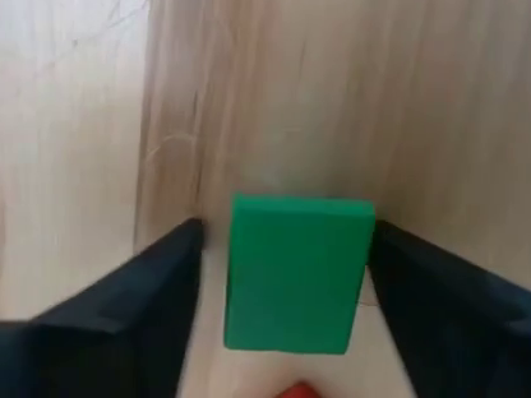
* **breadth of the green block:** 0.03 m.
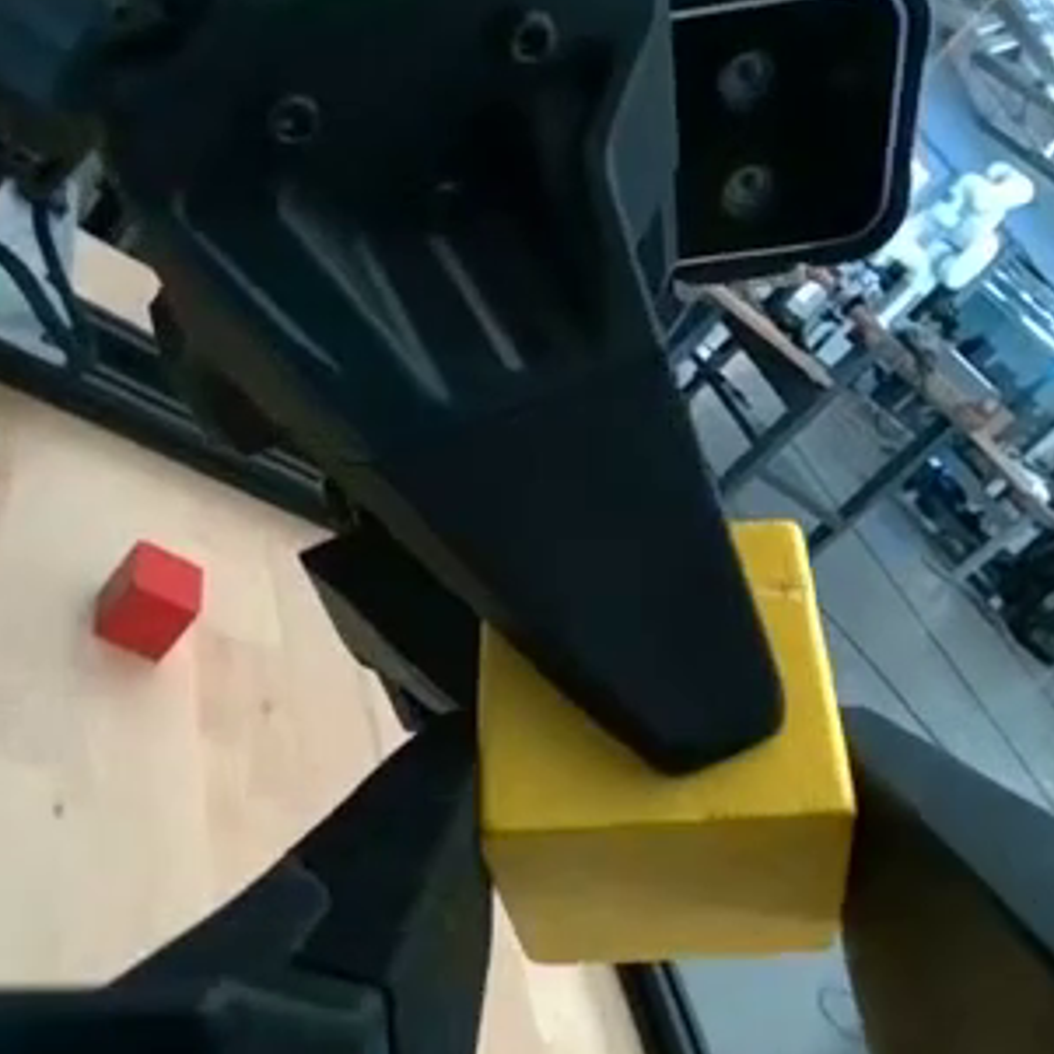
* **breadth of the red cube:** 0.03 m.
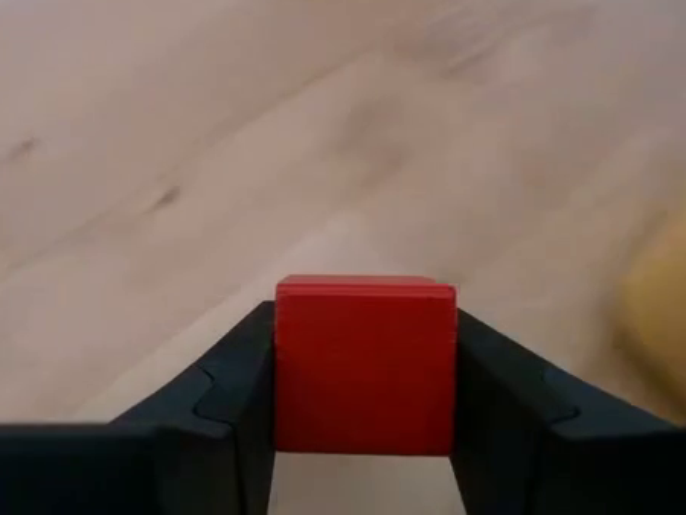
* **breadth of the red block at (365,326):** 0.03 m.
